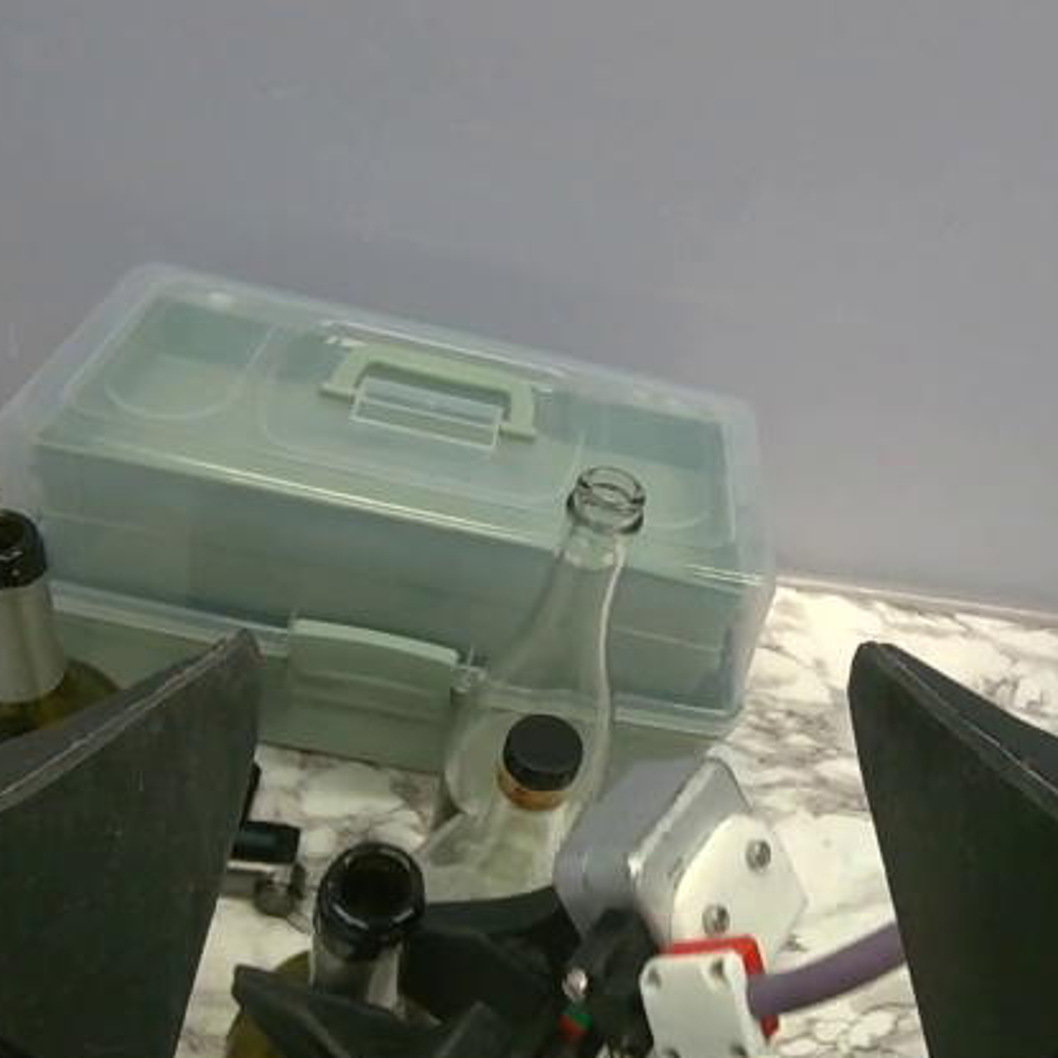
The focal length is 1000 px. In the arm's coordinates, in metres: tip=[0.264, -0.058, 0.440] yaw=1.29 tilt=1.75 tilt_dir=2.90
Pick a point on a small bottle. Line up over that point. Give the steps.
Small bottle: pixel (24, 685)
Spot straight below the gripper: (447, 1023)
Offset right in the image ≈ -0.157 m
Offset up in the image ≈ 0.135 m
Image right, in the arm's axes = (cos(yaw), sin(yaw)) = (cos(1.29), sin(1.29)) = (0.277, 0.961)
Image up, in the arm's axes = (-sin(yaw), cos(yaw)) = (-0.961, 0.277)
Move = offset right × image right + offset up × image up = -0.157 × (0.277, 0.961) + 0.135 × (-0.961, 0.277) = (-0.173, -0.113) m
Target = tip + move = (0.264, -0.058) + (-0.173, -0.113) = (0.091, -0.171) m
Length of the move = √((-0.173)² + (-0.113)²) = 0.207 m
Already lined up (within 0.02 m)? 0.207 ≥ 0.02, so no
